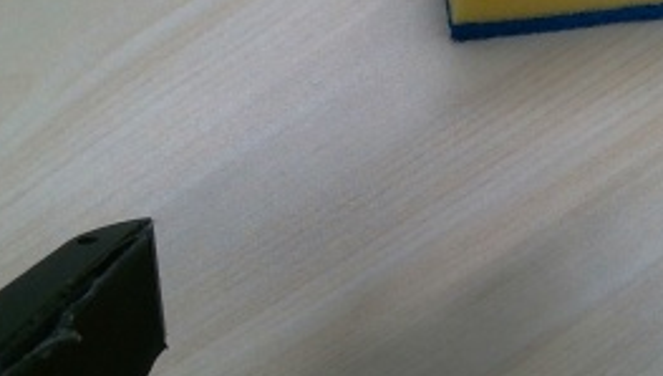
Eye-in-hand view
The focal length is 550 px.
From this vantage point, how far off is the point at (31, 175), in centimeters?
15.5

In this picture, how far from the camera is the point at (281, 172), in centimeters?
14.3

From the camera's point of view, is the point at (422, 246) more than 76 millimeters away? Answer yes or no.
Yes.

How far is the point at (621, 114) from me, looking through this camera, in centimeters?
13.1

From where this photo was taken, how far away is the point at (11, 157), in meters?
0.157

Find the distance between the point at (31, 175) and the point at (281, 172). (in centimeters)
6.9

